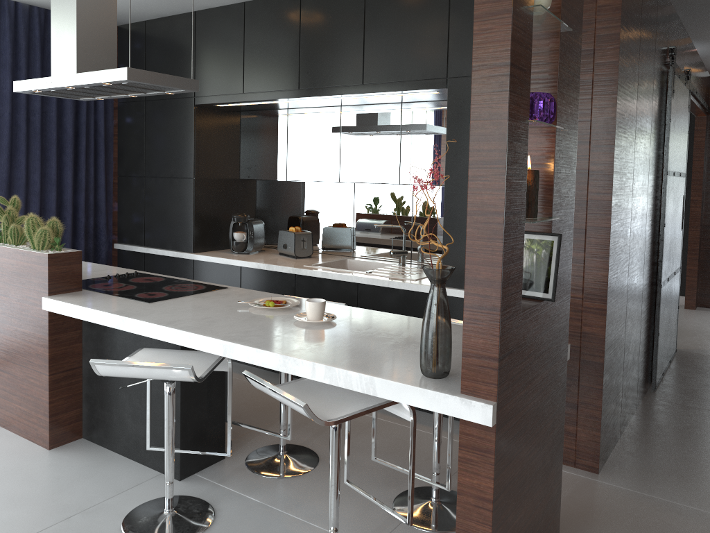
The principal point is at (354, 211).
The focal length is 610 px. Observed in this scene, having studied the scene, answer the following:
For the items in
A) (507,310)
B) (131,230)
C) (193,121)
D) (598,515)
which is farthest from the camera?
(131,230)

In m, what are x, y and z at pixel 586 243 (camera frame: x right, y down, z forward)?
(1.09, 0.15, 2.87)

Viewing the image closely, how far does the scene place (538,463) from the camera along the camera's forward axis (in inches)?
80.7

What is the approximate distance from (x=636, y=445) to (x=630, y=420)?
354 mm

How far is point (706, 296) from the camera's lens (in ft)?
22.3

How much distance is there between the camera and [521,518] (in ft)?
6.31

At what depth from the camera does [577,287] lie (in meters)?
2.90

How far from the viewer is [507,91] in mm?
1640

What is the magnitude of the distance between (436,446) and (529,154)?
1298 mm

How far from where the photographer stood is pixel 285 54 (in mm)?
4032

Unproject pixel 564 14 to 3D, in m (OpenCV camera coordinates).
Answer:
(0.69, -0.65, 2.02)

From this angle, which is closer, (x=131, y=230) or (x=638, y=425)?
(x=638, y=425)

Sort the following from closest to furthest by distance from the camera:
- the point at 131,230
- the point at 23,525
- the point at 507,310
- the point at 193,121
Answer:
the point at 507,310
the point at 23,525
the point at 193,121
the point at 131,230

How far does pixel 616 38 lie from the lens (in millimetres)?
2768

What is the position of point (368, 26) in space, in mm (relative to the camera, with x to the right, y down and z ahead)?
(81, -1106, 3664)

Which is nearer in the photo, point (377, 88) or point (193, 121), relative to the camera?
point (377, 88)

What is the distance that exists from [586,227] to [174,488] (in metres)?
2.19

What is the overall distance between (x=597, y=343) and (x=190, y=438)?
75.6 inches

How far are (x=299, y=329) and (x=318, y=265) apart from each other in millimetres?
1755

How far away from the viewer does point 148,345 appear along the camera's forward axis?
2.81 metres

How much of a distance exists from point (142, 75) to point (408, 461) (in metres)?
2.27

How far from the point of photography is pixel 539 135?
205cm
